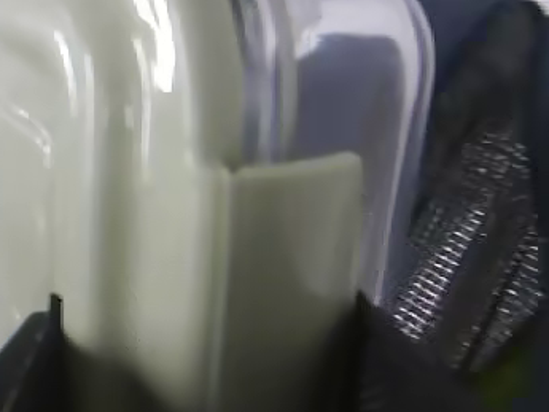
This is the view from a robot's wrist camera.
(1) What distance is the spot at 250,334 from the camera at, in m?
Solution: 0.100 metres from the camera.
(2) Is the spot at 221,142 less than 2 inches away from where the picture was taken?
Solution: No.
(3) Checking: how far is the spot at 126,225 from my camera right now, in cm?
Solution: Approximately 10.1 centimetres.
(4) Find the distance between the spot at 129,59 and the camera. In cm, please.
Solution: It's roughly 9.8 centimetres from the lens.
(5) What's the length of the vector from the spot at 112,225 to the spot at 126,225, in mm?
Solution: roughly 2 millimetres
